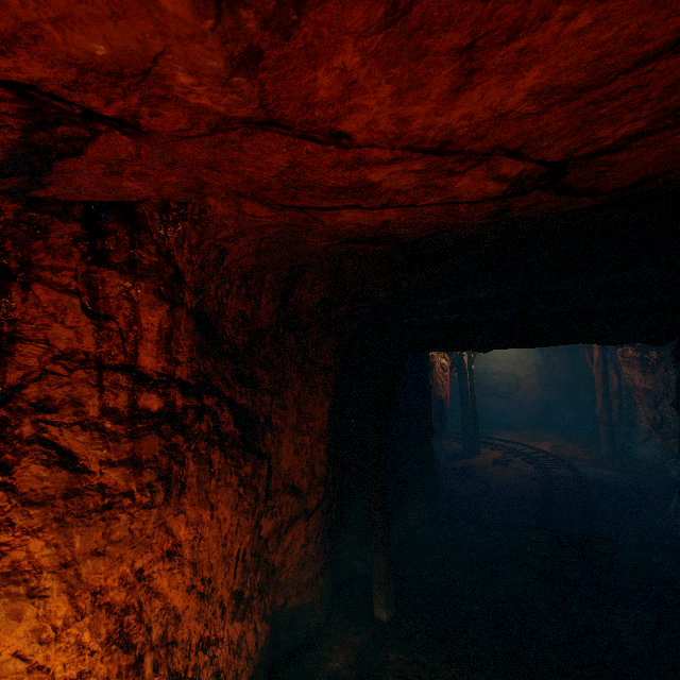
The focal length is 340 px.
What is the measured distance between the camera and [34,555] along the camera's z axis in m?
1.76

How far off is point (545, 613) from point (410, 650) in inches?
77.2

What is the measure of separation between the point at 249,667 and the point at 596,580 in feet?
15.9

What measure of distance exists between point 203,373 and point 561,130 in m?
2.49

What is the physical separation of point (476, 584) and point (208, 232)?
20.4 feet

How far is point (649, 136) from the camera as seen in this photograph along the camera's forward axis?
1221mm

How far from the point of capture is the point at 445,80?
3.21ft

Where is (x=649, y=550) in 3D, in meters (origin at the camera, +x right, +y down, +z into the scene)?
(5.44, 3.71, 5.98)

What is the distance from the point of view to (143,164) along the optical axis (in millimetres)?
1439

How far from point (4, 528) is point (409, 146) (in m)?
2.56

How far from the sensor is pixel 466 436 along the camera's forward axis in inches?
454

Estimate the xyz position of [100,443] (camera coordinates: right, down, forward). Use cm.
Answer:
(-144, 62, 204)

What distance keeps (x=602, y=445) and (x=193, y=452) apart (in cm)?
1295

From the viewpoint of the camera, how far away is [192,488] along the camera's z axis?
263 cm

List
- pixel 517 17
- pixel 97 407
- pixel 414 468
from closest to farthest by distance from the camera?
pixel 517 17 → pixel 97 407 → pixel 414 468

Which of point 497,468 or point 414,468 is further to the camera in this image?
point 497,468

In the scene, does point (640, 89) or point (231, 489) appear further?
point (231, 489)

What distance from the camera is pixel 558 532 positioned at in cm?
509

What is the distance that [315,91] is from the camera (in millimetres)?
1034

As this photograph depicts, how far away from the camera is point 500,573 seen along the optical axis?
5555 mm

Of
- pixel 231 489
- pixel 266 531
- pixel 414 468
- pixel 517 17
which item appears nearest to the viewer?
pixel 517 17

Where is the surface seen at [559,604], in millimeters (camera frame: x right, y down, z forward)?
(3073, 3698, 4762)

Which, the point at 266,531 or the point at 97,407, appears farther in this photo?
the point at 266,531
